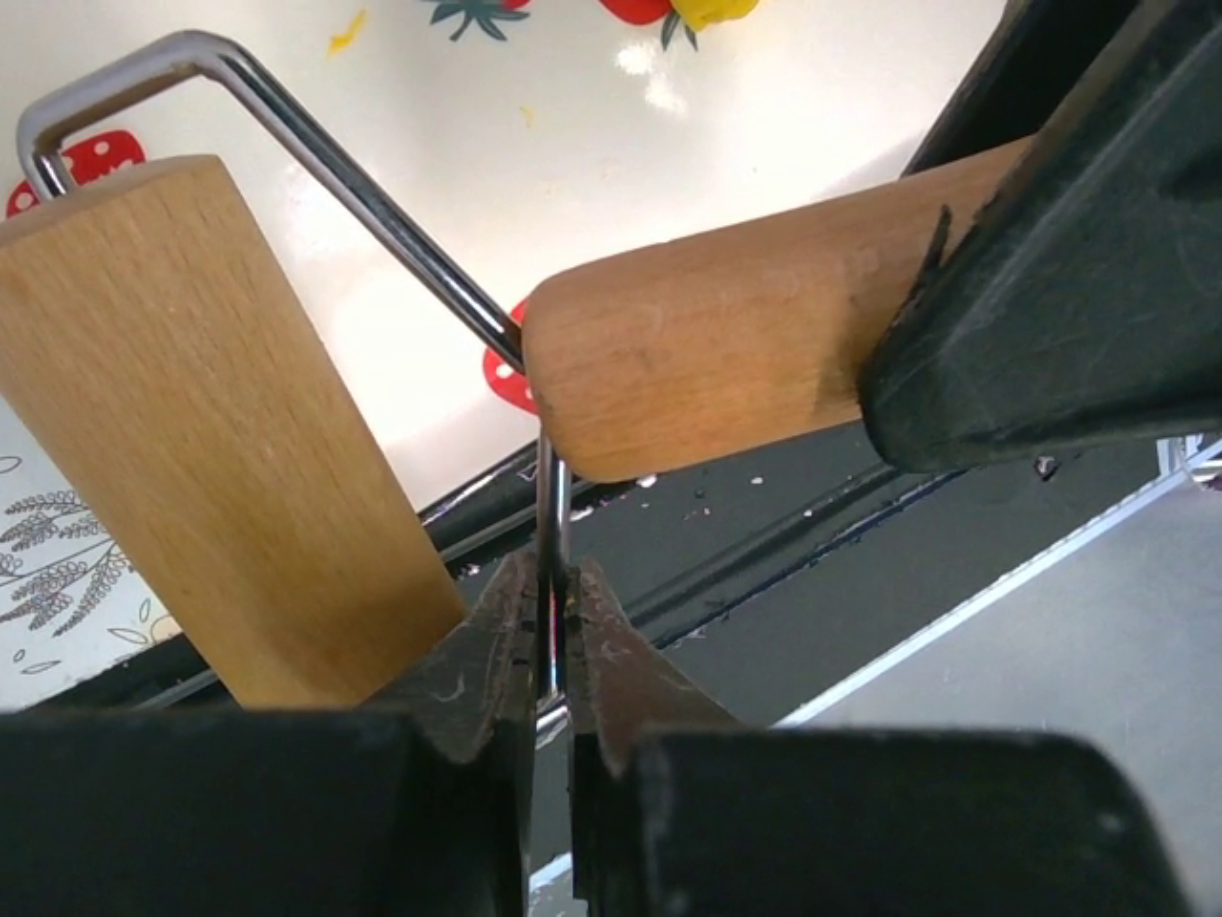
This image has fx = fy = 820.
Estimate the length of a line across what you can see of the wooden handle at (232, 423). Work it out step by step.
Real span ≈ 3.5 cm
Edge pixels: (100, 516), (327, 357)
Span in pixels = √((327 - 100)² + (516 - 357)²) = 277 px
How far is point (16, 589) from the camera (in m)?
0.212
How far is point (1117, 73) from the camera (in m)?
0.069
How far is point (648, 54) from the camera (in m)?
0.234
